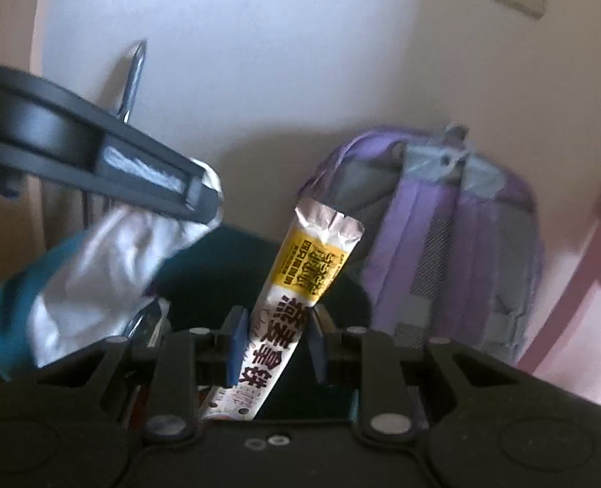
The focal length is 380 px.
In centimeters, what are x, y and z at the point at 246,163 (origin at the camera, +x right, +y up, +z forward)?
(-8.0, 11.9, 55.5)

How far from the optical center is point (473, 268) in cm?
40.9

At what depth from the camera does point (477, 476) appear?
0.043m

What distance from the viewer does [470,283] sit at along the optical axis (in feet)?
1.335

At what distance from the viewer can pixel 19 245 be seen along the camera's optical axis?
0.565 metres

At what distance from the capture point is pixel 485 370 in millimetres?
76

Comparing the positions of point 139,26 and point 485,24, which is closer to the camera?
point 485,24

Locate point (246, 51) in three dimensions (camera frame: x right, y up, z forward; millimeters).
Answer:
(-74, 270, 482)

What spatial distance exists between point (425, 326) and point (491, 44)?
0.388 m

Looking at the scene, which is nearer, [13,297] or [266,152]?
[13,297]

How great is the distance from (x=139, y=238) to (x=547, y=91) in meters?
0.554

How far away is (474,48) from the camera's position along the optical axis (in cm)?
43.2

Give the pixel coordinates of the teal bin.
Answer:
[7,338]

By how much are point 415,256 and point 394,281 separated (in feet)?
0.129

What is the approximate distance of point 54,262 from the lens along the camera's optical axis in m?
0.218

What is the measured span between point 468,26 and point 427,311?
382 millimetres

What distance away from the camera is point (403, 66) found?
1.515 ft

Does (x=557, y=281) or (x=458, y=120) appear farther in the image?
(x=557, y=281)

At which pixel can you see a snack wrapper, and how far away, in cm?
(304, 272), 13.5 cm
